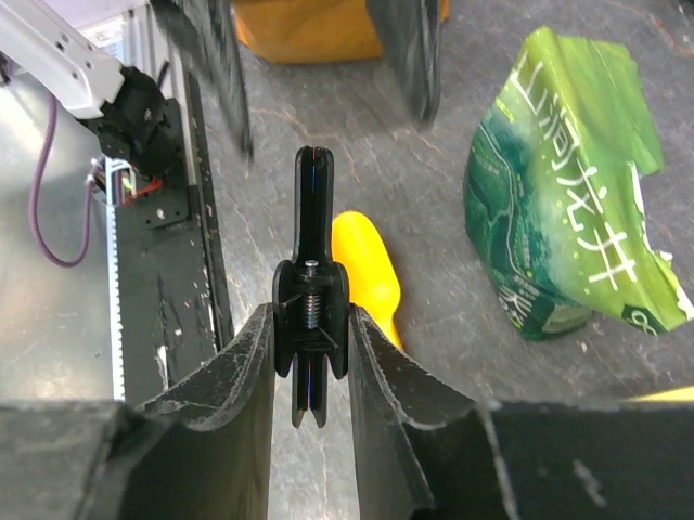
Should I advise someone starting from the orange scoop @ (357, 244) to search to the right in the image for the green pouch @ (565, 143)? yes
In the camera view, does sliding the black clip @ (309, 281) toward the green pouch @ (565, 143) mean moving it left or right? right
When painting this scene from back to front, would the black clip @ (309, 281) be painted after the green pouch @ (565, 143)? yes
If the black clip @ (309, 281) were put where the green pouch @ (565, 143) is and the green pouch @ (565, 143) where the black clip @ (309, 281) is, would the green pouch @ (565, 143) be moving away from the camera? no
